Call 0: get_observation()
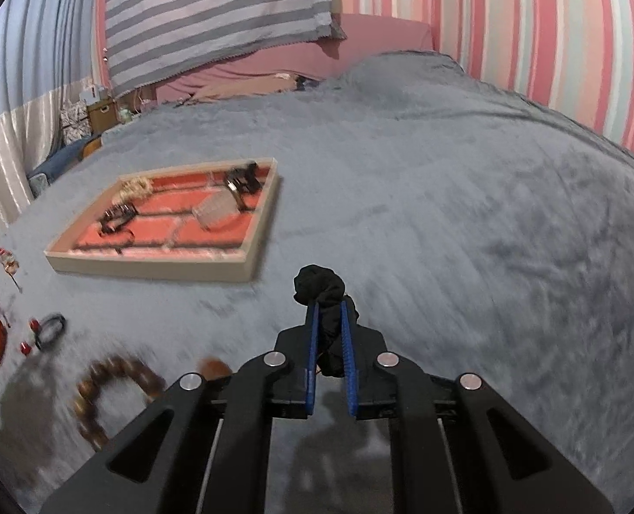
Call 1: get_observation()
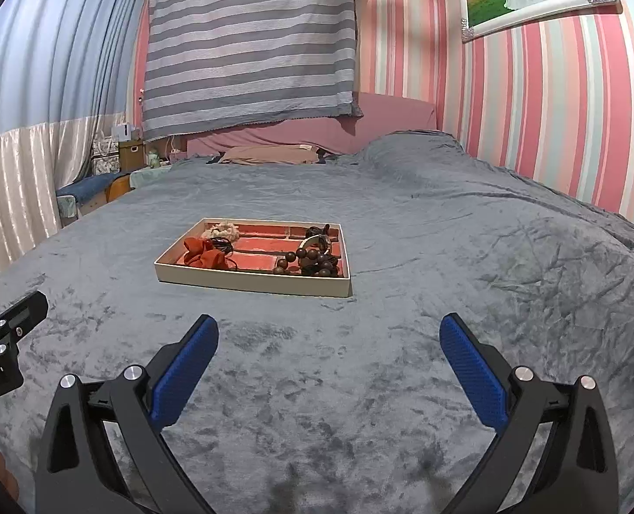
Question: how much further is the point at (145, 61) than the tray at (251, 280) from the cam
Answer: Close to 111.8cm.

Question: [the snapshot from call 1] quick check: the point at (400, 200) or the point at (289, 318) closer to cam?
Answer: The point at (289, 318) is closest.

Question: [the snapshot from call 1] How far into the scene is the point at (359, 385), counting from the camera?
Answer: Estimated at 26.7cm.

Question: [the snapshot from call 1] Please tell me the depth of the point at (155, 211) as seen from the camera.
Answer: It's 76.4cm away.

